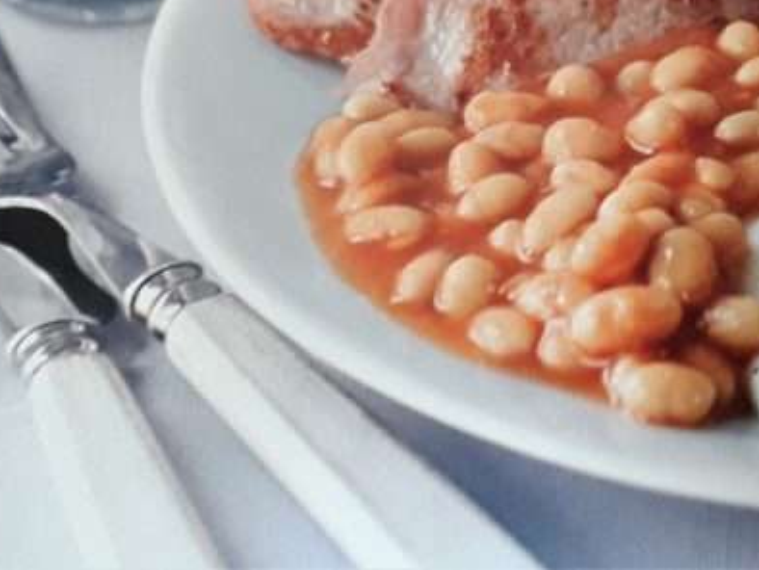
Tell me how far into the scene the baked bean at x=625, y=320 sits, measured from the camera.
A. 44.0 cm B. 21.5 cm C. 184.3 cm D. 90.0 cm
A.
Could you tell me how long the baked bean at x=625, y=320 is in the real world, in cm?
1.5 cm.
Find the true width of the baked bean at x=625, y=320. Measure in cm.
0.9 cm.
